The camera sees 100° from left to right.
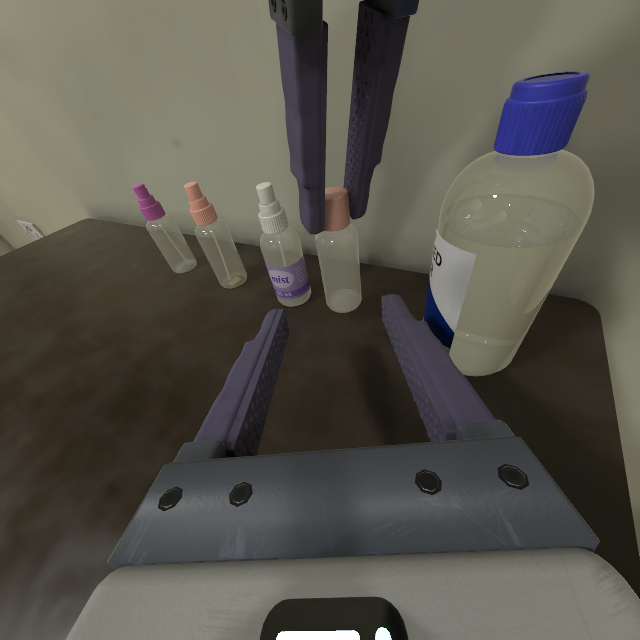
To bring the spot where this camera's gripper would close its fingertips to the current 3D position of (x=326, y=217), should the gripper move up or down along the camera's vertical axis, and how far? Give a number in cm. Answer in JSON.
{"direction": "up", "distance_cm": 6.5}

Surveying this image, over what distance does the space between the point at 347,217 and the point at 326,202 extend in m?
0.019

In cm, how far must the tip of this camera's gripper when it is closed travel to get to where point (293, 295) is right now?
10.8

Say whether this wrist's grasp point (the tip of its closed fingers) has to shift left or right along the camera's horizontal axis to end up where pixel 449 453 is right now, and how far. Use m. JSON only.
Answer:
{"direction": "right", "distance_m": 0.018}

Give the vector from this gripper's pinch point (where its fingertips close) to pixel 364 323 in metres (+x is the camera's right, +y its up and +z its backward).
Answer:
(0.032, -0.007, -0.080)

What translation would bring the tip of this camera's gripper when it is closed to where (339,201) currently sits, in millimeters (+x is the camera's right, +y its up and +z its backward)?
(4, 73, -5)

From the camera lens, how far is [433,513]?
4.6cm

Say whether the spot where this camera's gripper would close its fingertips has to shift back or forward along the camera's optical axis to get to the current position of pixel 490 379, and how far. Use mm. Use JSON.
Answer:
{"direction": "forward", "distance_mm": 22}

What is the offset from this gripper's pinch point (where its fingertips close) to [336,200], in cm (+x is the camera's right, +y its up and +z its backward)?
(0.2, 7.3, -0.4)

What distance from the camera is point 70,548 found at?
156 millimetres

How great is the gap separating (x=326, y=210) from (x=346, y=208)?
14 mm

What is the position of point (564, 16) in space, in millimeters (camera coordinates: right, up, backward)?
(136, 168, -150)

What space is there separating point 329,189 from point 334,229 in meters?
0.027

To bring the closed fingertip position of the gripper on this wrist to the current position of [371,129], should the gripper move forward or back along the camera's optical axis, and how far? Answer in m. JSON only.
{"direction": "back", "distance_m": 0.027}

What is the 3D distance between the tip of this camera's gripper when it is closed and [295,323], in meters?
0.100

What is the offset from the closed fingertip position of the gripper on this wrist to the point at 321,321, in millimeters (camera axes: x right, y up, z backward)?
(-7, -5, -91)

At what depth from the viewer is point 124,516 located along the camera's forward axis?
0.537ft

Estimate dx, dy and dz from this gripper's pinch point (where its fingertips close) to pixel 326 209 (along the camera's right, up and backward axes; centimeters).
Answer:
(-0.4, 6.9, -0.9)

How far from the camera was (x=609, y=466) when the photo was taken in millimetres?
144

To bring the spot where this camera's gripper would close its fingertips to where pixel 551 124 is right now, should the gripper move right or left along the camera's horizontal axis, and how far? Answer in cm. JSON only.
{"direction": "right", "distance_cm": 8.1}
